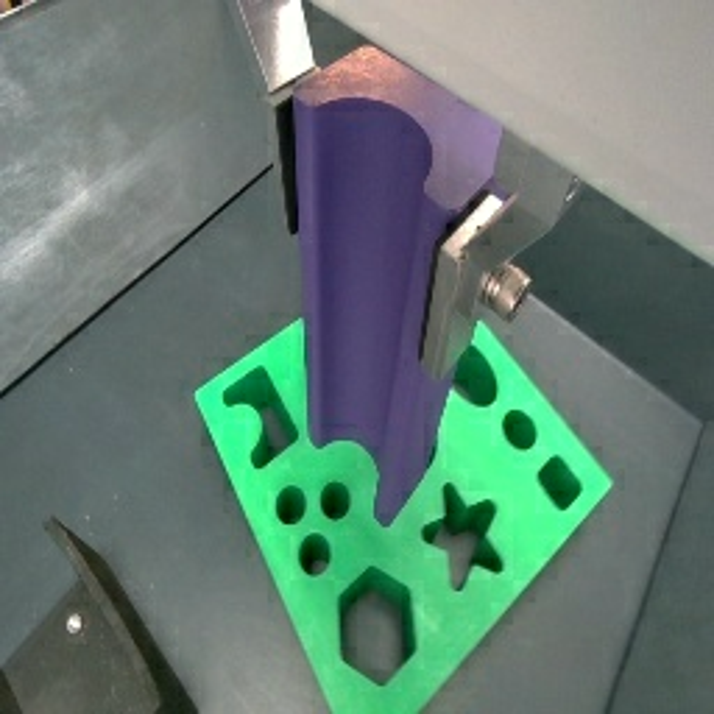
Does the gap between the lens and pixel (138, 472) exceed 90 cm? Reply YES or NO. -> NO
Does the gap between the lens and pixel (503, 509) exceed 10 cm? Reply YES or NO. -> YES
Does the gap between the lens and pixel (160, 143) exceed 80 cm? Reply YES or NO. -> NO
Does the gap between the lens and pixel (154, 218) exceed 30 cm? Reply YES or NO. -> YES
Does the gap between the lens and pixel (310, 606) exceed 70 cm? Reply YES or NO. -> NO
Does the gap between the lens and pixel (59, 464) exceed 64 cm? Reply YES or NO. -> NO
